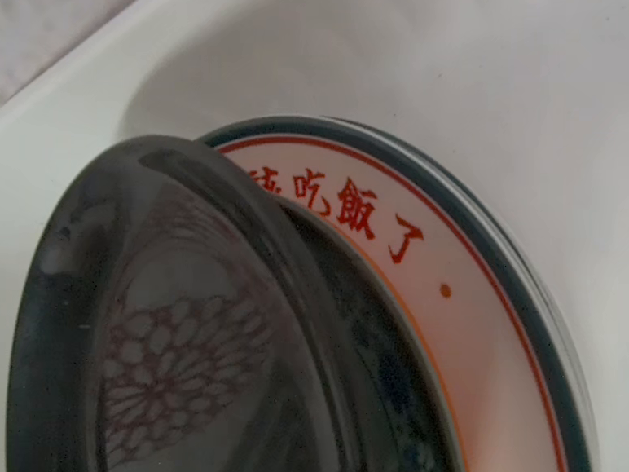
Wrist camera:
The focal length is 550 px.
Prompt: How far is point [348, 12] from me, looking through this camera in millimeters?
Response: 161 mm

Prompt: In this image, which is closer: point [474, 306] or point [158, 205]?
Response: point [474, 306]

Prompt: Which has the larger distance to the camera, point [6, 41] or point [464, 16]?
Response: point [6, 41]

Prompt: How far away does point [112, 107] sit from the point where this was shot in millimeters?
Response: 192 mm

Prompt: Please give distance of point [464, 16] from point [112, 109]. Use millimeters.
Response: 121 mm

Prompt: Depth reading at point [112, 109] in millimeters?
Response: 193 mm

